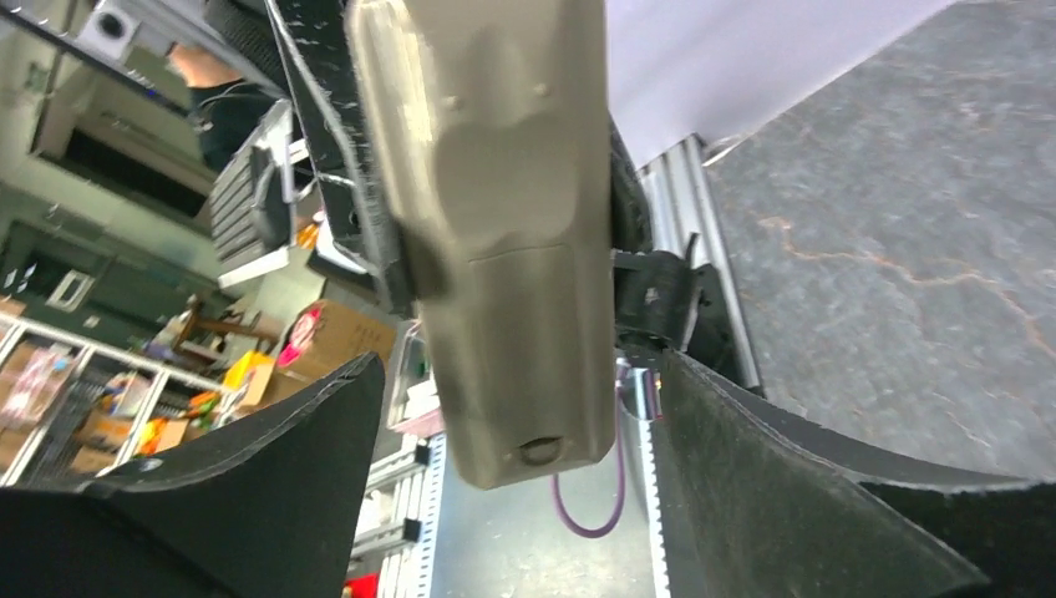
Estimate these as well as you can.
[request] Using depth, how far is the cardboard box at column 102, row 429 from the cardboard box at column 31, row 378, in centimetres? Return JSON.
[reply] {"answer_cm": 41.3}
